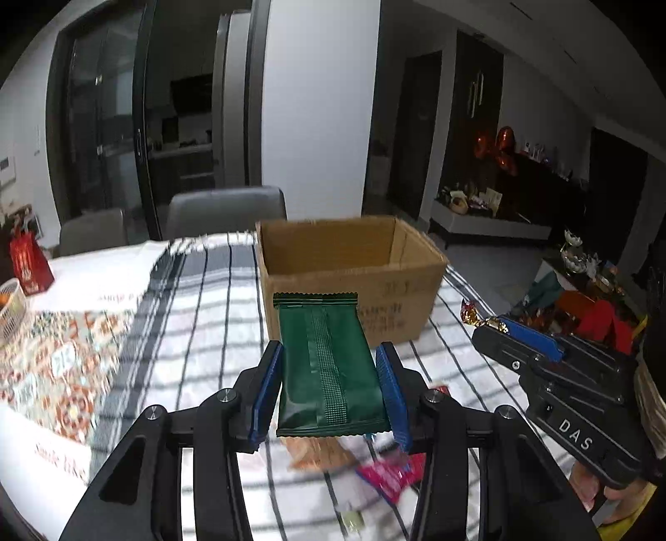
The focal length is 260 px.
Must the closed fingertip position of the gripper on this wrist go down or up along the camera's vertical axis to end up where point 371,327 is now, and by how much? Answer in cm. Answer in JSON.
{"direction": "down", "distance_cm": 2.4}

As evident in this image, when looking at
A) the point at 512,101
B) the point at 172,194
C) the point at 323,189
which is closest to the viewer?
the point at 323,189

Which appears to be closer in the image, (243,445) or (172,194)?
(243,445)

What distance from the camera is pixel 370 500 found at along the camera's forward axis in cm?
19.6

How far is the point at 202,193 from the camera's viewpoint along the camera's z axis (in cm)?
66.9

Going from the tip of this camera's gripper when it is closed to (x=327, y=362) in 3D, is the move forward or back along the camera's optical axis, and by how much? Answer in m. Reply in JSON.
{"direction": "back", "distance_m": 0.019}

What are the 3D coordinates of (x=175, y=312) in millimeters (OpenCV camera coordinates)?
(-280, 53, 404)

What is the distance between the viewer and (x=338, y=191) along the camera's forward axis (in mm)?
1430

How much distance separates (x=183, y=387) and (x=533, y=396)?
372 millimetres

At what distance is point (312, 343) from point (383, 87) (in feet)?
12.634

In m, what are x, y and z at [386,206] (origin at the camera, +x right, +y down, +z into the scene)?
(0.740, -0.997, 3.184)

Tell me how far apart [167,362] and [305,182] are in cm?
125.2

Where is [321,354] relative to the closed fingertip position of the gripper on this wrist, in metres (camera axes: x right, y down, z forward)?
(-0.004, -0.002, -0.015)

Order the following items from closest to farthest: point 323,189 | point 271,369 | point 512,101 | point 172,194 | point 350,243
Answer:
point 271,369 → point 350,243 → point 323,189 → point 512,101 → point 172,194

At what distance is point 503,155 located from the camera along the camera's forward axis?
1922 mm

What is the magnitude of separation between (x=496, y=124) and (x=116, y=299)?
3.184m

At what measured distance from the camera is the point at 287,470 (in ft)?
0.728

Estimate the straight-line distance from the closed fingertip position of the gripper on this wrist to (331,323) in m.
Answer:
0.014

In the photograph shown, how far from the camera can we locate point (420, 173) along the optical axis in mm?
2648

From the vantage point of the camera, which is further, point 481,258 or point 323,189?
point 481,258

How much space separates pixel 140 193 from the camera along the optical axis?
1.206 meters

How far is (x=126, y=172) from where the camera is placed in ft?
3.763

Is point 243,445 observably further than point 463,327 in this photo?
No

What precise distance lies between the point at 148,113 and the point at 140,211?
2428 millimetres

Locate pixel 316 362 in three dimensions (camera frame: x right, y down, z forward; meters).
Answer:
(-0.006, 0.036, 0.112)

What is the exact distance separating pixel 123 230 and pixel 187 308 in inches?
18.51

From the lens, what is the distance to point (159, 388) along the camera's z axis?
0.279m
